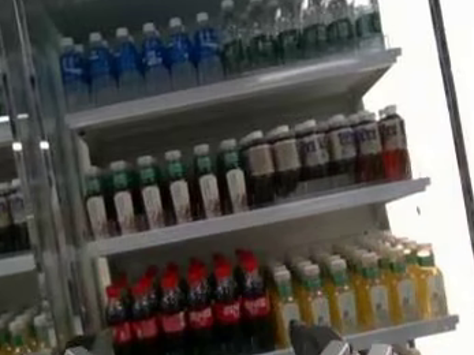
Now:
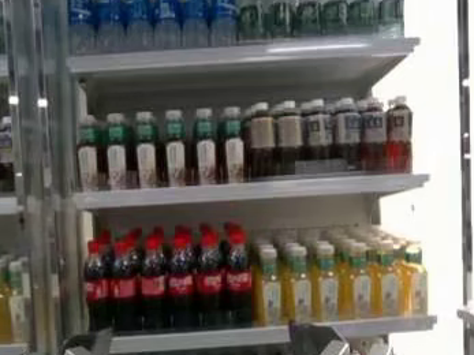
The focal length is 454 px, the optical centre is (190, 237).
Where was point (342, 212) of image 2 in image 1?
[349, 224]
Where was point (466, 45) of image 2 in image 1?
[445, 48]
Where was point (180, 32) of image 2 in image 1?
[169, 75]
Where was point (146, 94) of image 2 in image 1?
[145, 139]
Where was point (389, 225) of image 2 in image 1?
[398, 231]
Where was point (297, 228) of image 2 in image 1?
[307, 245]
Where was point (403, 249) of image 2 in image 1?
[414, 253]
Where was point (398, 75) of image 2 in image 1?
[384, 86]
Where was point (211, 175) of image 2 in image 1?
[216, 207]
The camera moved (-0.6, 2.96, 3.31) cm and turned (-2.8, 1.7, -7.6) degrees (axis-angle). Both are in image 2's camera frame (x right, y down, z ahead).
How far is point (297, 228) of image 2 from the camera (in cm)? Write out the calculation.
Same point in image 1: (307, 245)
Lens distortion: small
Corrected for the turn = (307, 245) rotated by (2.8, -1.7, 7.6) degrees = (292, 237)
Parallax in y = 237 - 228 = 9 px, too small to triangulate
Depth ≈ 145.7 cm
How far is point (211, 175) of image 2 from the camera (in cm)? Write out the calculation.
Same point in image 1: (216, 207)
Lens distortion: small
Corrected for the turn = (216, 207) rotated by (2.8, -1.7, 7.6) degrees = (208, 188)
Parallax in y = 188 - 175 = 13 px
Pixels from centre = 188 - 237 = -49 px
Depth = (focal length × move down - pixels from centre × move ahead) / parallax = (454 × 2.96 - (-49) × 3.31) / 13 = (1343.84 - (-162.19)) / 13 = 1506.03 / 13 = 115.8 cm
